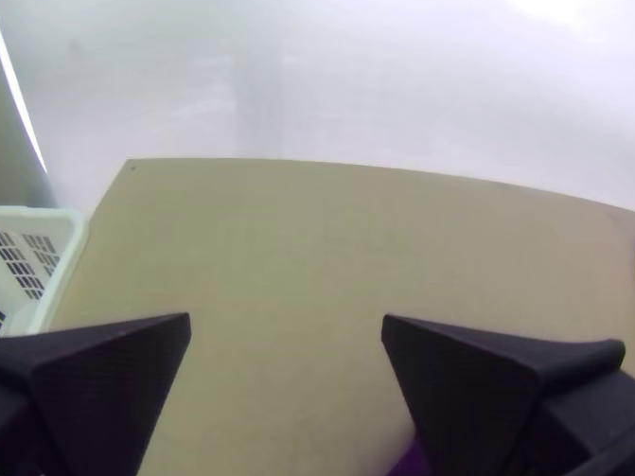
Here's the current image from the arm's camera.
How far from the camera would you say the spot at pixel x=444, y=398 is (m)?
0.07 m
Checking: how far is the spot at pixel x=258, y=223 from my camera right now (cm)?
37 cm
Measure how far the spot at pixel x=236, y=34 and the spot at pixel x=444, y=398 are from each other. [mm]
520 mm
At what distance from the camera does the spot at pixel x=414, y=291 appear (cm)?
33 cm
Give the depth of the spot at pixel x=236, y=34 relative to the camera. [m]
0.42 m
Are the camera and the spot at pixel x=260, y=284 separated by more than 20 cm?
yes
